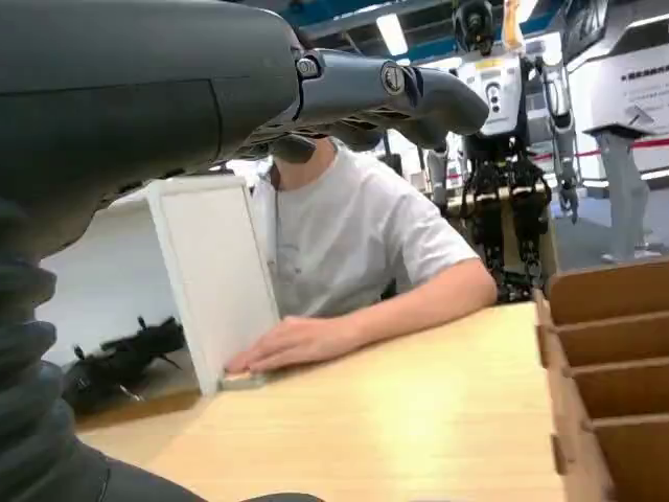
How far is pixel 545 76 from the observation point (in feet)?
5.854

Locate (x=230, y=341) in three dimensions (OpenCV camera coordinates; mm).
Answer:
(-127, 111, 566)

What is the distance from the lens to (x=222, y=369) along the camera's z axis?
1.727 ft

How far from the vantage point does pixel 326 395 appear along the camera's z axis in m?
0.435

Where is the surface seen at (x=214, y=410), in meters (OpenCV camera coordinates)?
(-0.118, 0.158, 0.454)

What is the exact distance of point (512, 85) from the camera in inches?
70.26

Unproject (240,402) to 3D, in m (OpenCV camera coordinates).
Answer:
(-0.093, 0.152, 0.462)

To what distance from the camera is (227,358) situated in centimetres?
54.3

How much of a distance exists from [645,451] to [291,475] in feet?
0.818

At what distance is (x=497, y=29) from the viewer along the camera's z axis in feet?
6.092

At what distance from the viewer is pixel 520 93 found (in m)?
1.778

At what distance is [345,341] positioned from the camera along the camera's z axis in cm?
53.0

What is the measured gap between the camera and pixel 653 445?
0.130m
